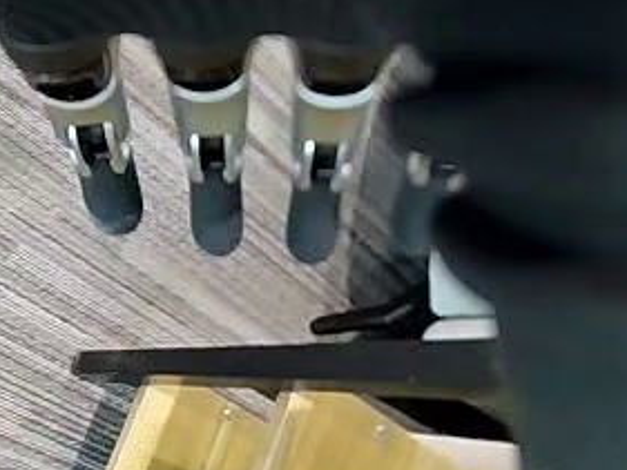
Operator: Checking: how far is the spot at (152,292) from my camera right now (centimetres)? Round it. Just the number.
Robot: 68
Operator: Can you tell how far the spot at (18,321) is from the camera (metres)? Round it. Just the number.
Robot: 0.60
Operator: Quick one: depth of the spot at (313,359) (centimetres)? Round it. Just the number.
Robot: 38
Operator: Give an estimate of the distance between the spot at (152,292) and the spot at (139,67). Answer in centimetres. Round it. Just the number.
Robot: 22
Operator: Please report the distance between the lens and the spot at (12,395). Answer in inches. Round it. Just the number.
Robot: 23
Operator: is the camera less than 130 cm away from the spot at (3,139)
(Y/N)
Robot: Y.
